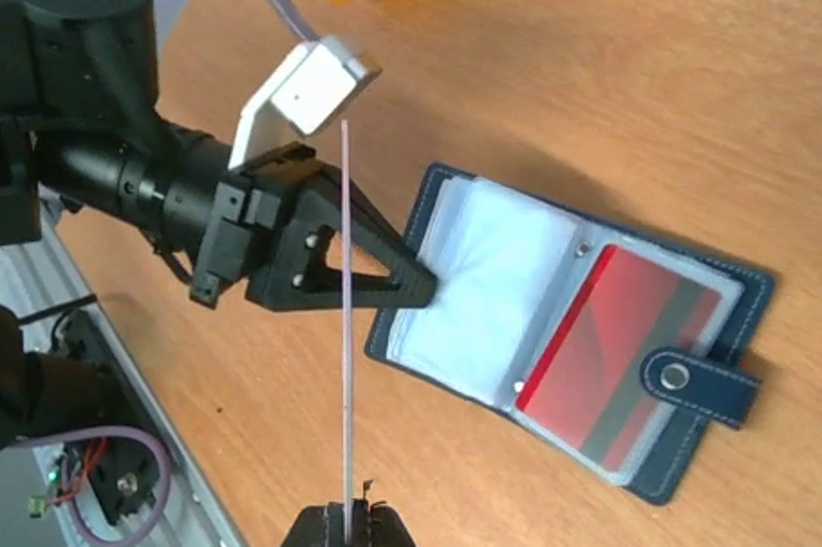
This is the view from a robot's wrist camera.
[request] Relative to the red plastic credit card at pixel (635, 305), is the gripper on the right or the left in this photo?
A. left
B. right
[reply] A
[request] quick one: does the wallet at pixel (598, 333) have to move left or right to line up with the gripper?
A. left
B. right
[reply] A
[request] If the gripper moves 15 centimeters straight forward, do its fingertips overshoot the position level with the red plastic credit card at pixel (635, 305)?
A. Yes
B. No
[reply] B
